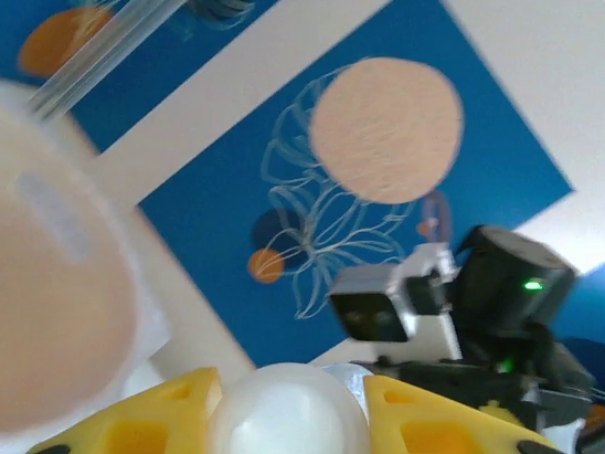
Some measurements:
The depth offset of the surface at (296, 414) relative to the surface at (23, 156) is -10.3 in.
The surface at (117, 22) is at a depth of 27.8 in.
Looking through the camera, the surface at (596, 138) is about 27.1 in away.
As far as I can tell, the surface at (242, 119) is 29.2 in from the camera.
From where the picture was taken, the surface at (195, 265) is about 30.8 in away.
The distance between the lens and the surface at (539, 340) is 11.3 in.
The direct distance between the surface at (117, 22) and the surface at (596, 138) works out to 31.0 in.
